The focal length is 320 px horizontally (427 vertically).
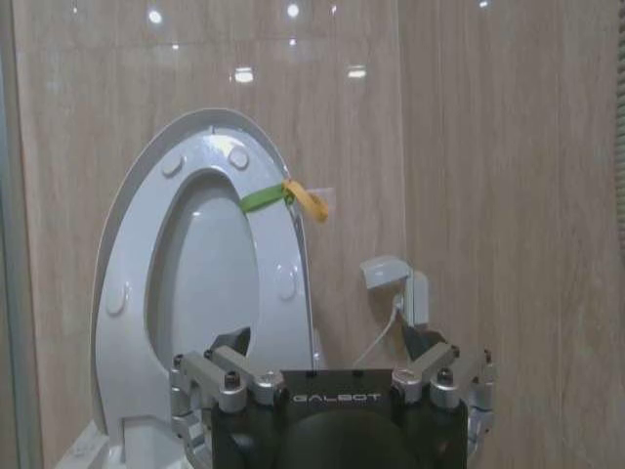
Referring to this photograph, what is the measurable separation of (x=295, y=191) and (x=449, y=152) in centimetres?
32.2

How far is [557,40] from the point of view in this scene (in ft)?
1.183

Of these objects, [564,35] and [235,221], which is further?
[235,221]

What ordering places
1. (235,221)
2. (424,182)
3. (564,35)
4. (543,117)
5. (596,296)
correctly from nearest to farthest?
(596,296) < (564,35) < (543,117) < (235,221) < (424,182)

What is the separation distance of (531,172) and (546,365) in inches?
7.31

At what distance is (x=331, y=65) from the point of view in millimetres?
903

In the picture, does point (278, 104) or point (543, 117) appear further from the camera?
point (278, 104)

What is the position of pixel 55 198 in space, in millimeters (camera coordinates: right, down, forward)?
(-735, -86, 875)

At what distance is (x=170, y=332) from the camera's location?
1.953 ft

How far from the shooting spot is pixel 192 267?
0.626 meters

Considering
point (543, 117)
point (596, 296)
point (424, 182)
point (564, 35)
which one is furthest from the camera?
point (424, 182)

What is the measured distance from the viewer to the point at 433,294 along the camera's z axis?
2.432 feet

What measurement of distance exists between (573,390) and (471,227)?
25.5 centimetres

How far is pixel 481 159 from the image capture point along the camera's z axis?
51.9 cm

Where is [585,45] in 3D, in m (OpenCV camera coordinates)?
(0.281, -0.152, 0.324)

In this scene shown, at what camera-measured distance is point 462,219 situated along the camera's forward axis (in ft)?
1.939

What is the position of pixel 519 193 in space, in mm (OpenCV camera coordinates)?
(282, -48, 433)

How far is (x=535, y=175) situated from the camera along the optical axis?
0.399m

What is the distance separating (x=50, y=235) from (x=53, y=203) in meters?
0.069

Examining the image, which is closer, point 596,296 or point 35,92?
point 596,296

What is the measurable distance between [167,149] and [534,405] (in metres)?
0.708

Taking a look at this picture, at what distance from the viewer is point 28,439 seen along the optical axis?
0.844m

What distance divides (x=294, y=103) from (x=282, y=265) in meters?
0.471
